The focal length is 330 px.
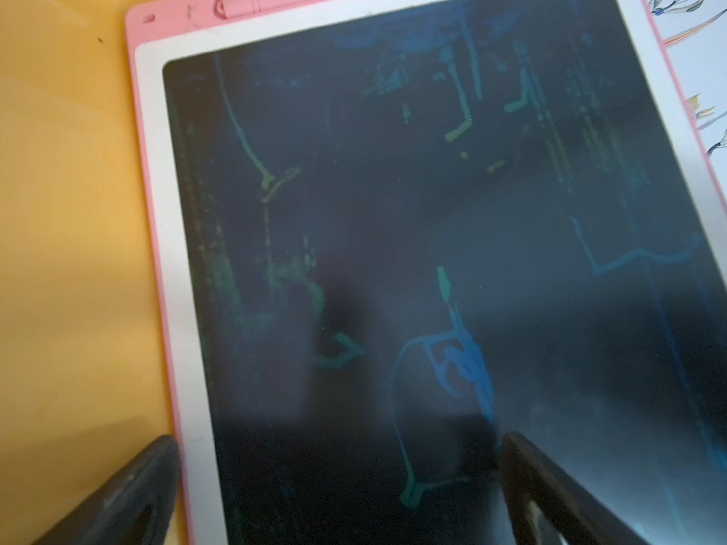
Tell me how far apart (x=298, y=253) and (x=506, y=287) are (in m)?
0.068

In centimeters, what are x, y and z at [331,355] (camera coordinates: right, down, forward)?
(-1.1, 2.6, 11.0)

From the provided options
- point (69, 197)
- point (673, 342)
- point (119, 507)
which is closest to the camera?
point (119, 507)

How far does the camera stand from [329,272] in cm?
11.1

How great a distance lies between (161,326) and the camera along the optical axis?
0.102 meters

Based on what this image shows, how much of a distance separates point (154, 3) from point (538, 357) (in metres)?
0.176

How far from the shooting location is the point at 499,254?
11.0 centimetres

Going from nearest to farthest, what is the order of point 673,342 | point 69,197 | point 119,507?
point 119,507, point 69,197, point 673,342

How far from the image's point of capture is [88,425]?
3.23 inches

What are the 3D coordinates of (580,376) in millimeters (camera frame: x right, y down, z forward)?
(66, 30, 107)

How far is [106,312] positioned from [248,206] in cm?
5.1

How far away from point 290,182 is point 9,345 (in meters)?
0.083

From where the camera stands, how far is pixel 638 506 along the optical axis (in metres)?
0.101

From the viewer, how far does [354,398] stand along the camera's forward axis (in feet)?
0.354

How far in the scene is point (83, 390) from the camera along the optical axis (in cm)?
8.3

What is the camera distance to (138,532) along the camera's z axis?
77 millimetres

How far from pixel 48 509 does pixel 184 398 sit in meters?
0.038

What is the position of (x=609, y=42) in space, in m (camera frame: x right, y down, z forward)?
(0.090, -0.079, 0.127)

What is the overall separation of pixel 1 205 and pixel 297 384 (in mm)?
91

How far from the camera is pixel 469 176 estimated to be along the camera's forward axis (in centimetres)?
11.6

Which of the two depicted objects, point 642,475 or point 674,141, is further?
point 674,141

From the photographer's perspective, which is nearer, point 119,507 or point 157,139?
point 119,507
